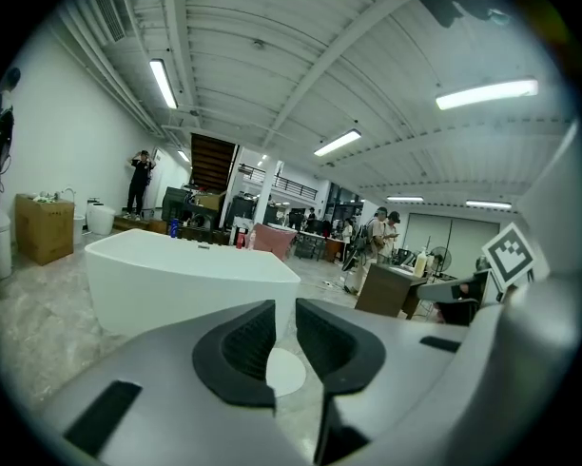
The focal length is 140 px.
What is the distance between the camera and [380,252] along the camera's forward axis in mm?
2242

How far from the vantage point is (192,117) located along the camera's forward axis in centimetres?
215.4

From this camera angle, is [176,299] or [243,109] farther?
[243,109]

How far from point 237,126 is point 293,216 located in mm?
2895

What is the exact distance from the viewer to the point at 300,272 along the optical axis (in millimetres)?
2867

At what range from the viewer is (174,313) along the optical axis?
60.5 cm

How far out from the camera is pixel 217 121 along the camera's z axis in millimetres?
2469

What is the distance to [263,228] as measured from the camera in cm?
169.3

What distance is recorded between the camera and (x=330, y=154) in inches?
128.95

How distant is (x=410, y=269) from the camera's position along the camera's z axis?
4.393ft

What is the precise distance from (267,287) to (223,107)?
3114mm

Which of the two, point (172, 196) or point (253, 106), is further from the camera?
point (172, 196)

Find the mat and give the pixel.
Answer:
[285,371]

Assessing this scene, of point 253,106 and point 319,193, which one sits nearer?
point 253,106

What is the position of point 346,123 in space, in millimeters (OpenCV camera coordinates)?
(968, -1888, 2032)

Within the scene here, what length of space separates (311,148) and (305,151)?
1.102 feet

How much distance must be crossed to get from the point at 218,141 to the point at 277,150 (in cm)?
157.5

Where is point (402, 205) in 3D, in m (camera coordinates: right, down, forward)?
(4.245, -1.030, 4.642)
